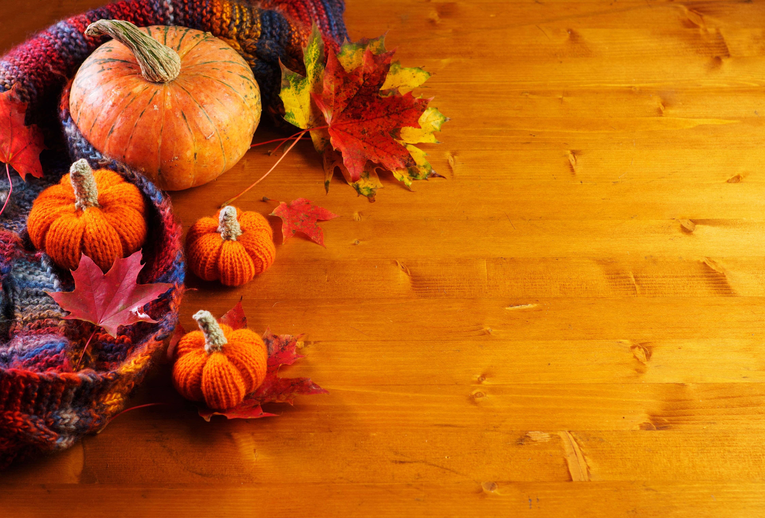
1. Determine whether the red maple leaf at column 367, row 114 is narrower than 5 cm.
nope
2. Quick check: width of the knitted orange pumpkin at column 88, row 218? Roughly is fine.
I'd estimate 10 cm.
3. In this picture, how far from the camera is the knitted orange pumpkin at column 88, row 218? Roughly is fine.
It's about 74 cm away.
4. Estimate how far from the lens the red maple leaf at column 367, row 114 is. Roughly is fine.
It's about 88 cm away.
